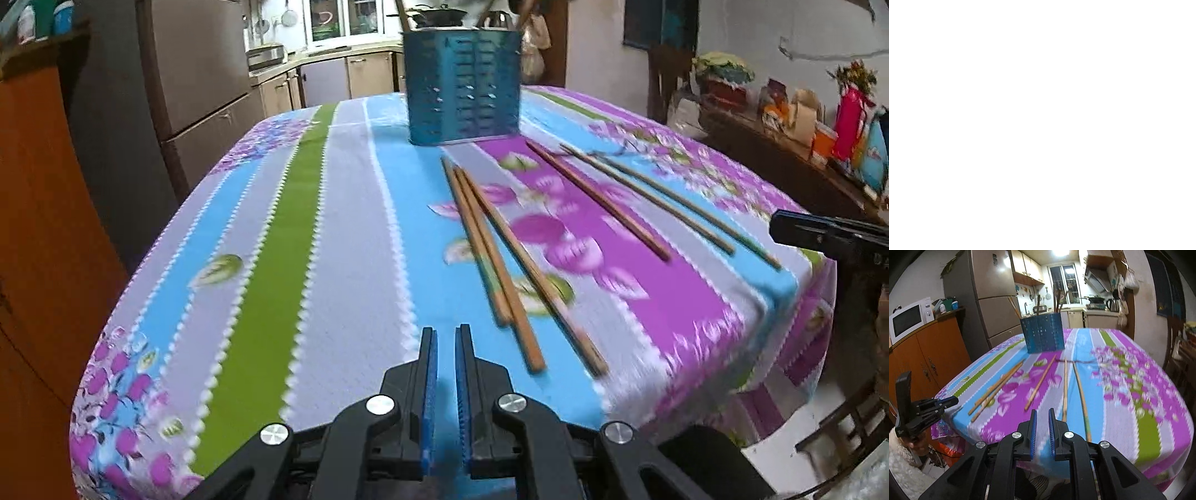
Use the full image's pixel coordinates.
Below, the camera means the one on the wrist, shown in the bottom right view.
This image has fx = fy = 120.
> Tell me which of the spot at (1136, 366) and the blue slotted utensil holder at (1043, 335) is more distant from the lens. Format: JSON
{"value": "blue slotted utensil holder at (1043, 335)"}
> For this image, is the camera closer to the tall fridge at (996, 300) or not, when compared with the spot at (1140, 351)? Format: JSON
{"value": false}
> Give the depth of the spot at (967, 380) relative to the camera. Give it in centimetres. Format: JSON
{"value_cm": 37.8}
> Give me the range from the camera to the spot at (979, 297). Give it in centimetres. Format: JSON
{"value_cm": 65.7}
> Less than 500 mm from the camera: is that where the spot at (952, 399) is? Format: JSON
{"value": true}
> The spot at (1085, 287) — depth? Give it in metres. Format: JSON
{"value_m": 2.354}
